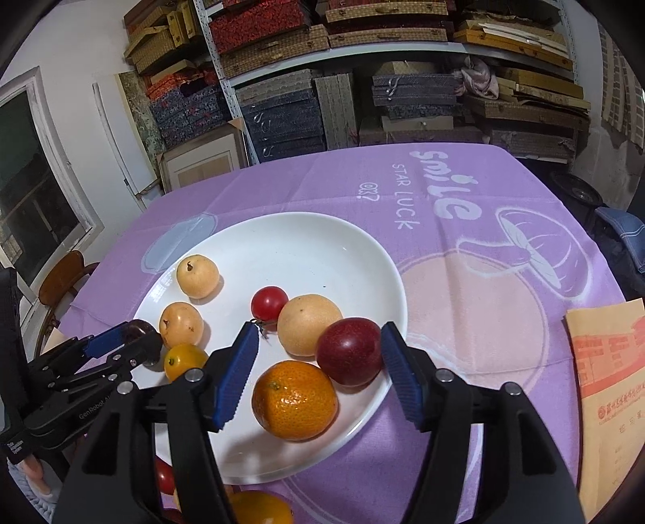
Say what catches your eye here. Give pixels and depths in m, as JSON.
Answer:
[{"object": "white plate", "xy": [322, 246], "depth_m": 0.238}, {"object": "orange mandarin", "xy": [294, 399], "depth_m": 0.111}, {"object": "dark red plum-like fruit", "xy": [350, 351], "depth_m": 0.126}, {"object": "lilac tablecloth", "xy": [504, 322], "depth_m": 0.154}, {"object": "red tomato", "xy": [269, 303], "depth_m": 0.184}]

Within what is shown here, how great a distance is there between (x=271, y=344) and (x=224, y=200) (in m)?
0.351

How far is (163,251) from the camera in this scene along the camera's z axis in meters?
0.367

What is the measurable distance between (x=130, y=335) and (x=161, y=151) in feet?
5.357

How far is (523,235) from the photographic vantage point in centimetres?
21.0

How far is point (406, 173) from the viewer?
358mm

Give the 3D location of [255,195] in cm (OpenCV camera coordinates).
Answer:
(-11.1, -12.4, 42.0)

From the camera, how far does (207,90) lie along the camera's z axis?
40.27 inches

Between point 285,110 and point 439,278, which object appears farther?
point 285,110

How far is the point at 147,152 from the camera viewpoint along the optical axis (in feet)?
3.845

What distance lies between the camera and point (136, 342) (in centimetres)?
14.1

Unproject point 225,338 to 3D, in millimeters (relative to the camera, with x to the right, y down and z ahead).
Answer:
(-82, 64, 201)

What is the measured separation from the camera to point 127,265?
37.5cm

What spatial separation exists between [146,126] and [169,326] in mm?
1638

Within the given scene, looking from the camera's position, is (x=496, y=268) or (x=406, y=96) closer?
(x=496, y=268)

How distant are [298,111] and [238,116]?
0.319m

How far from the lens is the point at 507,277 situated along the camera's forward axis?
181mm

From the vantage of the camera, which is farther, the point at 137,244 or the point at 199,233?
the point at 137,244
